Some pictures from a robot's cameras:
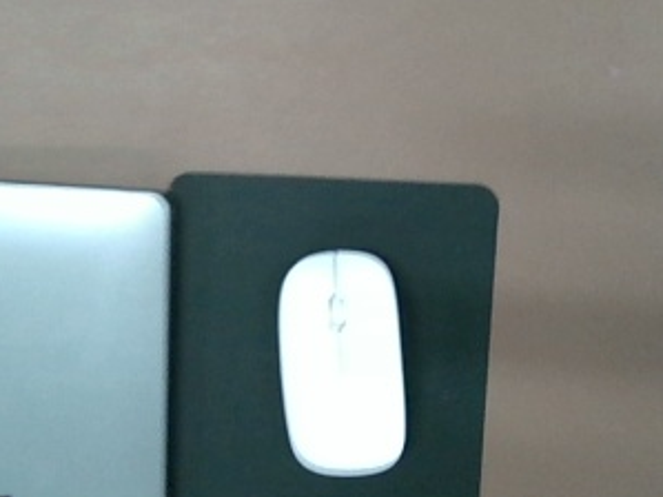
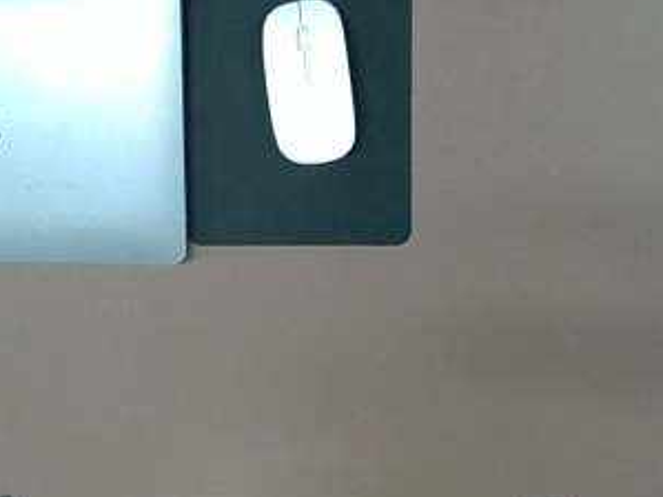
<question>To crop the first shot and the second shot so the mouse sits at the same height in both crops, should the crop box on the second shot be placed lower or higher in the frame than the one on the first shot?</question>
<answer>higher</answer>
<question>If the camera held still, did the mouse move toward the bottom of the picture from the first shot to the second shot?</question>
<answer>no</answer>
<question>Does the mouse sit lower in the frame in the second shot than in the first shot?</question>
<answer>no</answer>
